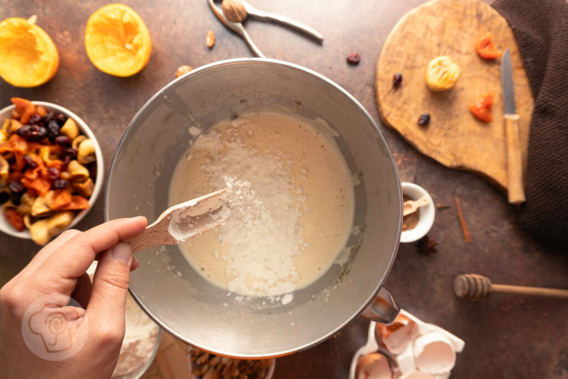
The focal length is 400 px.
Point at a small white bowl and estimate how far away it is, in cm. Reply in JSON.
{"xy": [422, 211], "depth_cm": 41.1}
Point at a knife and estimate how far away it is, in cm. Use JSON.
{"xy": [511, 134], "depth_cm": 41.7}
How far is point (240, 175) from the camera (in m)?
0.388
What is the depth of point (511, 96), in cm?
42.2
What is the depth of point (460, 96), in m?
0.425
